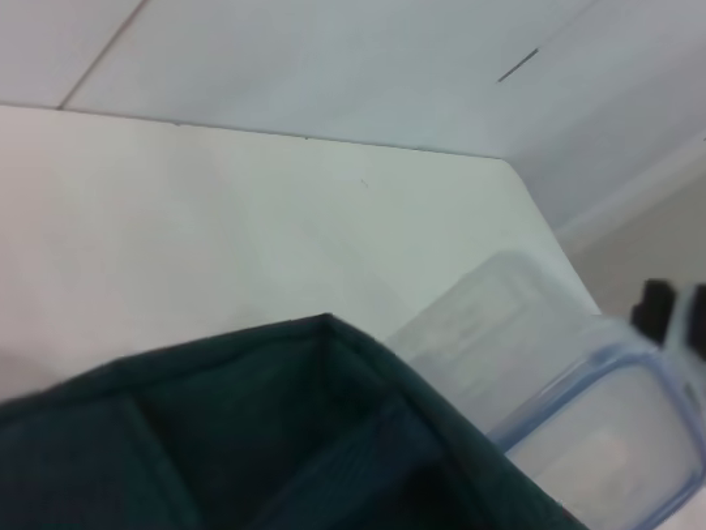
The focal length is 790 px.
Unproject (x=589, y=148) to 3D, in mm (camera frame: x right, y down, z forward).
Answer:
(297, -147, 997)

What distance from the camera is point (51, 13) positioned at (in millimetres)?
371

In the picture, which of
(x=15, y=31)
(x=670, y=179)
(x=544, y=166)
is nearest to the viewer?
(x=15, y=31)

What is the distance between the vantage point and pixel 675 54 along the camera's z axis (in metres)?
0.824

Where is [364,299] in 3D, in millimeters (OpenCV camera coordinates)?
(8, 24, 557)

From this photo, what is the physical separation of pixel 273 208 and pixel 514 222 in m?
0.363

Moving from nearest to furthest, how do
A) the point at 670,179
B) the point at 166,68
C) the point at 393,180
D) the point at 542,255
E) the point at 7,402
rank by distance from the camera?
1. the point at 7,402
2. the point at 166,68
3. the point at 393,180
4. the point at 542,255
5. the point at 670,179

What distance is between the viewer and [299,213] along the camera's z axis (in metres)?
0.556

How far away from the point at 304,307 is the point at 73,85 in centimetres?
18.7

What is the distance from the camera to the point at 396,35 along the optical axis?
1.747 feet

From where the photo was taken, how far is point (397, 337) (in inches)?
21.85

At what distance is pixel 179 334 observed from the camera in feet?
1.374

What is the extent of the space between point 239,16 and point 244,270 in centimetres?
14.7

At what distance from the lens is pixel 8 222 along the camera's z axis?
381mm

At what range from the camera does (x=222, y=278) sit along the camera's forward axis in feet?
1.523

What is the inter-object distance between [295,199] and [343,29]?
12.6cm

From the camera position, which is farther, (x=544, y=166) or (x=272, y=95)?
(x=544, y=166)

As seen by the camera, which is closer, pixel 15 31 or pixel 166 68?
pixel 15 31

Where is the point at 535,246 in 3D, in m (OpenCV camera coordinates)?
(0.192, -0.020, 0.833)

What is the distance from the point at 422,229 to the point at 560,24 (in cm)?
19.8

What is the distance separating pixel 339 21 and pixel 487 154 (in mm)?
402

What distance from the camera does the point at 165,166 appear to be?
482mm

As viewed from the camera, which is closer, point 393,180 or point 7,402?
point 7,402
